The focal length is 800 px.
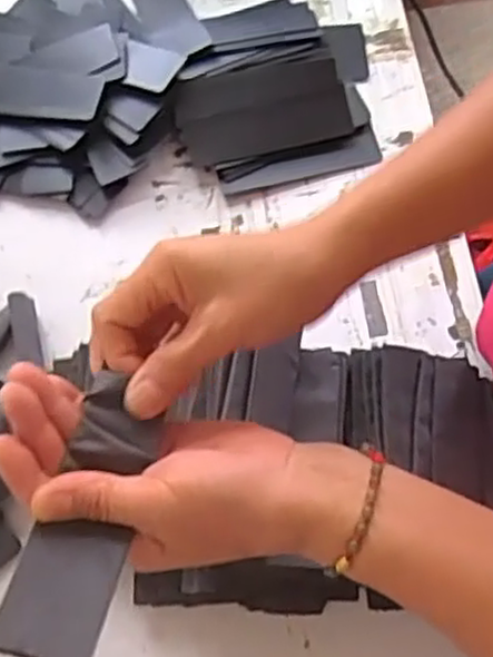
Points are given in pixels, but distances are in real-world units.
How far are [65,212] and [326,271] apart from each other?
15.92 inches

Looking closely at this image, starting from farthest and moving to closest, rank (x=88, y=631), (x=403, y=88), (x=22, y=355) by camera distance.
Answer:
(x=403, y=88), (x=22, y=355), (x=88, y=631)

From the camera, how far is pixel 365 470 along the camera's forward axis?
38.7 cm

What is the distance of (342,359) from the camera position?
0.583 metres

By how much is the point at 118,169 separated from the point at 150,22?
0.522 feet

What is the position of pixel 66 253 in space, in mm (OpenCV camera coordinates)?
(-158, -66, 718)

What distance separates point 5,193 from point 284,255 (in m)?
0.437

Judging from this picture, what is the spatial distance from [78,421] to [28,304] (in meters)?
0.309

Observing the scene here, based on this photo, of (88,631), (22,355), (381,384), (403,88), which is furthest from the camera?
(403,88)

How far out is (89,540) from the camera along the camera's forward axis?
0.367 m

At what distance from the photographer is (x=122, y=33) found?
0.757 m

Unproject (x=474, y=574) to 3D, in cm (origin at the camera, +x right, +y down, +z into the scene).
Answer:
(10.5, 11.3, 36.1)

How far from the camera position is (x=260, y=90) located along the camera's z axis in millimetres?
738

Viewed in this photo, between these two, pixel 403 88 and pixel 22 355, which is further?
pixel 403 88

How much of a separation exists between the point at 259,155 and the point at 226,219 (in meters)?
0.067

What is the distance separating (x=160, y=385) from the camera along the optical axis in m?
0.391

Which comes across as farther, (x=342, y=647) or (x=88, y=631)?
(x=342, y=647)

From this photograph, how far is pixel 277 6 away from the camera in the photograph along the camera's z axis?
0.792 meters

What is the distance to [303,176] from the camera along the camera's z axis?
73.4 cm

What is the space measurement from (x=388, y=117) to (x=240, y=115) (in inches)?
5.55

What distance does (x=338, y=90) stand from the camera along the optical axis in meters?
0.737

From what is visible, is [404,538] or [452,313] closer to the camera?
[404,538]

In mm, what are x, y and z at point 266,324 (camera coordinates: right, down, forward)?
(10, -2, 387)
